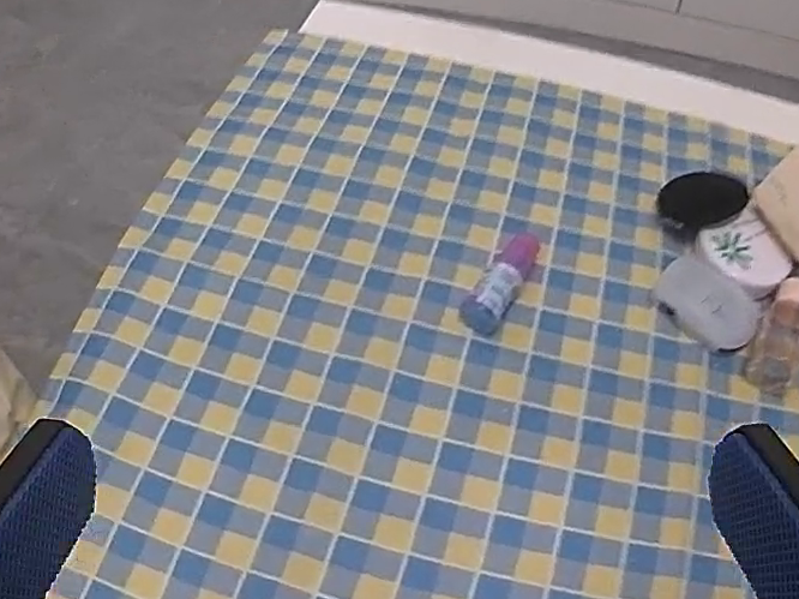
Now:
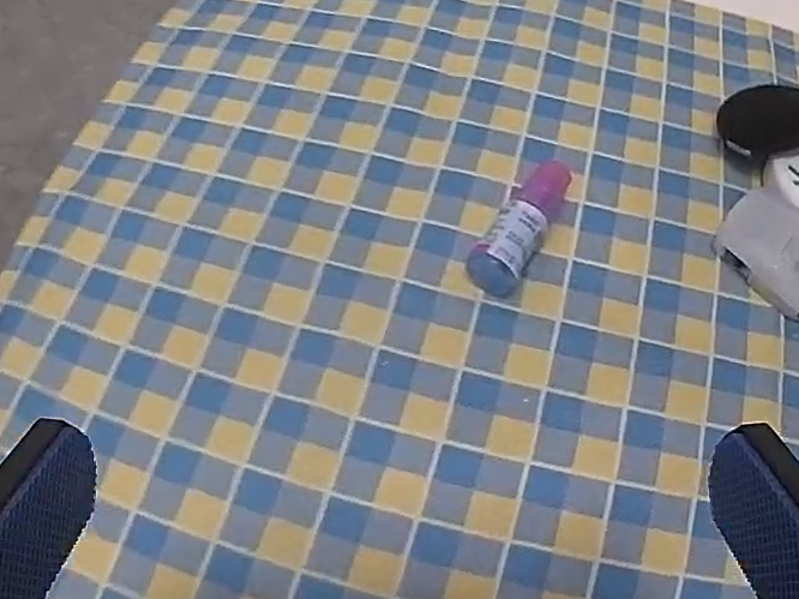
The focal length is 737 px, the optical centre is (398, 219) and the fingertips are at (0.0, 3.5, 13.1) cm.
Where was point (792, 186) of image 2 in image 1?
[715, 252]
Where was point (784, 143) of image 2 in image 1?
[710, 218]
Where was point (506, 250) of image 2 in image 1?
[491, 299]
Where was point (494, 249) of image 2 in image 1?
[482, 297]
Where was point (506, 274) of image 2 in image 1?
[491, 317]
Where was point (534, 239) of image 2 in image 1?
[512, 291]
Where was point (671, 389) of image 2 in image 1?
[616, 404]
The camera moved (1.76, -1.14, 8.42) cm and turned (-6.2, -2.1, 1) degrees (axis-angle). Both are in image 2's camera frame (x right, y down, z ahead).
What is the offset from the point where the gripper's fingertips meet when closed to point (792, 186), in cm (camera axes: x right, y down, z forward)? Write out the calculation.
Match in image 1: (715, 252)
Lens distortion: too large to triangulate
Depth by eye: about 27.2 cm
Right of the camera: about 16.2 cm
Down from the camera: about -1.4 cm
Offset = (right, down, depth) - fingertips = (16.2, -1.4, 27.2) - (0.0, 3.5, 13.1) = (16.2, -4.9, 14.1) cm
Is that point where the fingertips would close? no
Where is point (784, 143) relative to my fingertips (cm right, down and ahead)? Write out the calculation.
Match in image 1: (710, 218)
Lens distortion: too large to triangulate
Depth by eye: about 28.1 cm
Right of the camera: about 16.3 cm
Down from the camera: about -3.2 cm
Offset = (right, down, depth) - fingertips = (16.3, -3.2, 28.1) - (0.0, 3.5, 13.1) = (16.3, -6.7, 15.0) cm
Is that point where the fingertips would close? no
